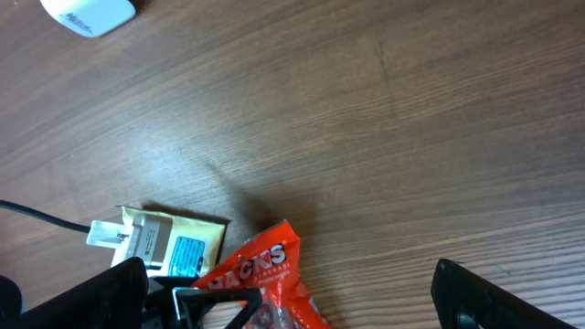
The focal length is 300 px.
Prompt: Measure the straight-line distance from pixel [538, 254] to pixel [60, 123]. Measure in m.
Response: It's about 0.591 metres.

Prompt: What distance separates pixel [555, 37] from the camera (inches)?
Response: Maybe 10.2 inches.

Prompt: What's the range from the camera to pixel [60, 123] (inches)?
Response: About 16.6 inches from the camera.

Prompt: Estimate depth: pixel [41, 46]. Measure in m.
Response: The camera is 0.430 metres from pixel [41, 46].

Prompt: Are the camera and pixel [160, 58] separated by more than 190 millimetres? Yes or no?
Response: Yes

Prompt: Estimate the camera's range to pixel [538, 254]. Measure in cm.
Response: 26.4 centimetres from the camera.

